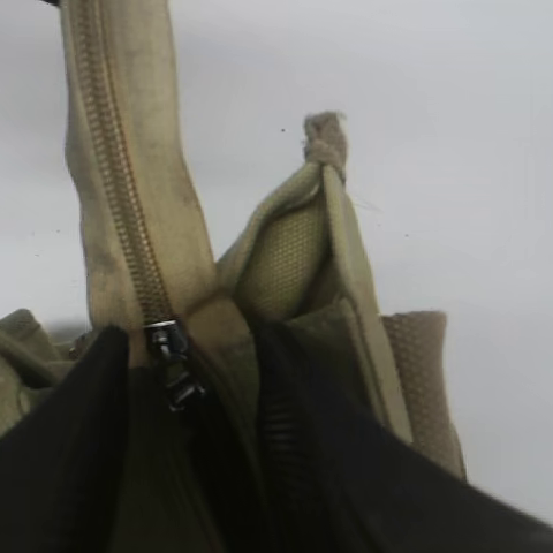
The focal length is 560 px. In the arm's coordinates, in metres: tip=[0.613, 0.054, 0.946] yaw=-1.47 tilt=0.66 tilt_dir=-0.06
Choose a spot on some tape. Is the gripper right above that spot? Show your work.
Tape: at (121, 196)
Spot straight below the gripper: (192, 374)
Error right in the image: about -0.016 m
Error up in the image: about 0.035 m
Image right, in the arm's axes = (cos(yaw), sin(yaw)) = (cos(-1.47), sin(-1.47)) = (0.101, -0.995)
Image up, in the arm's axes = (-sin(yaw), cos(yaw)) = (0.995, 0.101)
Move = error right * image right + error up * image up = -0.016 * (0.101, -0.995) + 0.035 * (0.995, 0.101) = (0.033, 0.019) m
Target = tip + move = (0.613, 0.054) + (0.033, 0.019) = (0.646, 0.073) m
Length of the move = sqrt(0.033^2 + 0.019^2) = 0.038 m
Lined up (within 0.02 m)? 0.038 >= 0.02, so no
